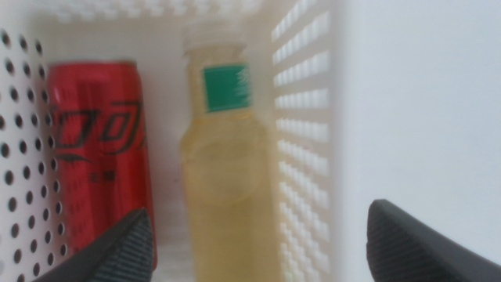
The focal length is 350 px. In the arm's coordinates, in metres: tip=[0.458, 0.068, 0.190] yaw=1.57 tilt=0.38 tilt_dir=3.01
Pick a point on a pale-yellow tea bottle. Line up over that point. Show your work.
Pale-yellow tea bottle: pixel (227, 172)
Going straight down, the gripper lands at: (252, 190)
Error right in the picture ≈ -0.015 m
Error up in the picture ≈ 0.012 m
Picture right, in the arm's axes = (cos(yaw), sin(yaw)) = (cos(1.57), sin(1.57)) = (0.001, 1.000)
Picture up, in the arm's axes = (-sin(yaw), cos(yaw)) = (-1.000, 0.001)
Move = error right × picture right + error up × picture up = -0.015 × (0.001, 1.000) + 0.012 × (-1.000, 0.001) = (-0.012, -0.015) m
Goal = tip + move = (0.458, 0.068) + (-0.012, -0.015) = (0.446, 0.053) m
Distance to move = √((-0.012)² + (-0.015)²) = 0.019 m
Lined up before the move (within 0.02 m)? 0.019 < 0.02, so yes
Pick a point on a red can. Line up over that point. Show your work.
Red can: pixel (99, 149)
Going straight down, the gripper lands at: (252, 190)
Error right in the picture ≈ -0.087 m
Error up in the picture ≈ 0.029 m
Picture right, in the arm's axes = (cos(yaw), sin(yaw)) = (cos(1.57), sin(1.57)) = (0.001, 1.000)
Picture up, in the arm's axes = (-sin(yaw), cos(yaw)) = (-1.000, 0.001)
Move = error right × picture right + error up × picture up = -0.087 × (0.001, 1.000) + 0.029 × (-1.000, 0.001) = (-0.029, -0.087) m
Goal = tip + move = (0.458, 0.068) + (-0.029, -0.087) = (0.429, -0.019) m
Distance to move = √((-0.029)² + (-0.087)²) = 0.092 m
Lined up before the move (within 0.02 m)? 0.092 ≥ 0.02, so no
